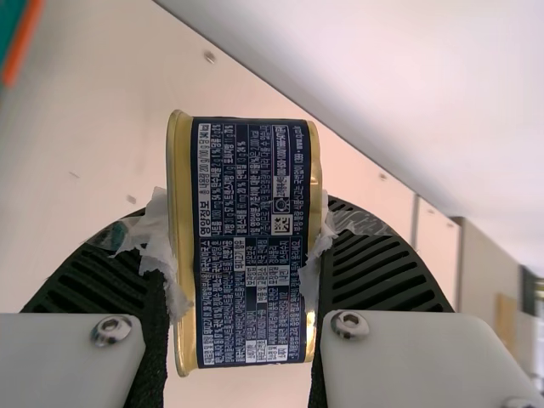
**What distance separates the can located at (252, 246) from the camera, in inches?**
4.1 in.

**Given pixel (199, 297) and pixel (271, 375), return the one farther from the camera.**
Pixel (271, 375).

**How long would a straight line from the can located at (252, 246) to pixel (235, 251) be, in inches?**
0.2 in.

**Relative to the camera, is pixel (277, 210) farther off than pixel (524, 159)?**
No.

